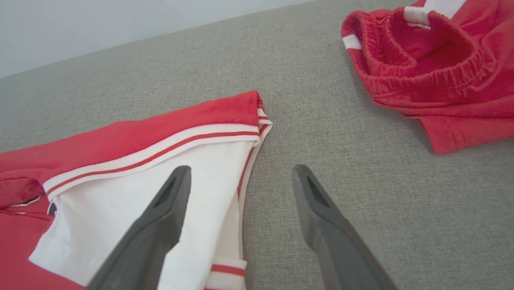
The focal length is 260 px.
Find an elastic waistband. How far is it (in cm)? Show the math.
Location: (437, 57)
Edges: (351, 56), (486, 56)
Apparent size = 486 − 351 = 135 px
Physical size ≈ 9.2 cm
Depth = focal length × physical size / apparent size = 260 × 9.2 / 135 = 17.7 cm
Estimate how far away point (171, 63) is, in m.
0.310
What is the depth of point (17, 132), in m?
0.302
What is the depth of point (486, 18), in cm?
18.0
